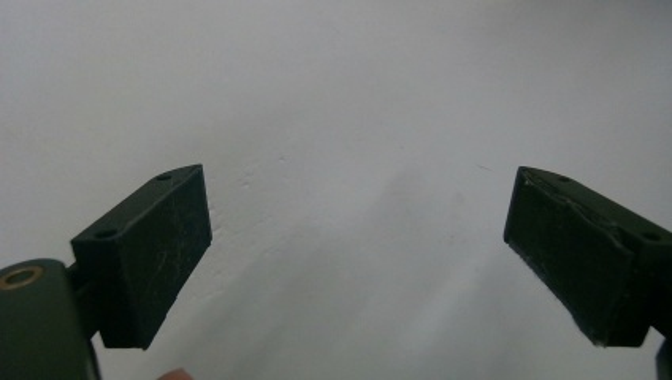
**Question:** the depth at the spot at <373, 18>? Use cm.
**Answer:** 20.2 cm

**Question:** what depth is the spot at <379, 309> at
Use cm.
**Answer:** 13.6 cm

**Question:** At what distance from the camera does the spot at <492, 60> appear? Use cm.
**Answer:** 19.5 cm

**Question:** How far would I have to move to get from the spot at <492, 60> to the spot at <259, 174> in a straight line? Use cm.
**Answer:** 14.6 cm

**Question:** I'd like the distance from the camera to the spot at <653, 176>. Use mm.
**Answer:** 172 mm

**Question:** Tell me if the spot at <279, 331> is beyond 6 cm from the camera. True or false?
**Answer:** true

